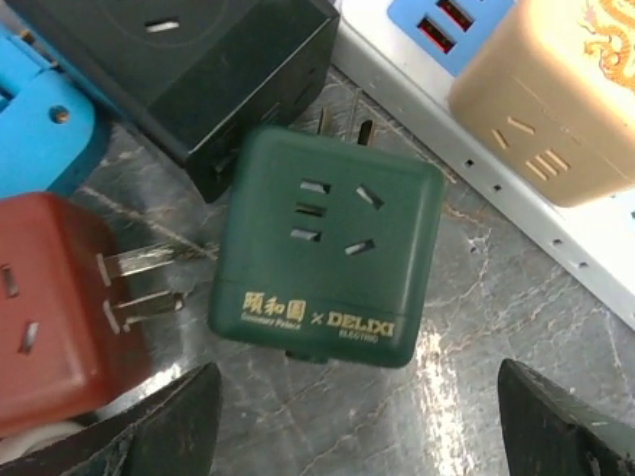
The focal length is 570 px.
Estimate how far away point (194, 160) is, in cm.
14.4
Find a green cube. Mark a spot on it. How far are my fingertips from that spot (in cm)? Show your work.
Where the fingertips would meet: pixel (359, 380), depth ≈ 14.9 cm
Green cube: pixel (326, 243), depth ≈ 14.6 cm
Forward = object depth − fingertip depth = 14.6 − 14.9 = -0.3 cm
Right of the fingertips ≈ -0.8 cm
Down from the fingertips ≈ -3.6 cm
Distance = √(forward² + right² + down²) = √((-0.3)² + (-0.8)² + (-3.6)²) = 3.7 cm
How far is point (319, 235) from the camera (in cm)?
14.6
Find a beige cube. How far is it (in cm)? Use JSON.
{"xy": [618, 62], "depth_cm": 12.7}
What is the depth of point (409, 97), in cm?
18.5
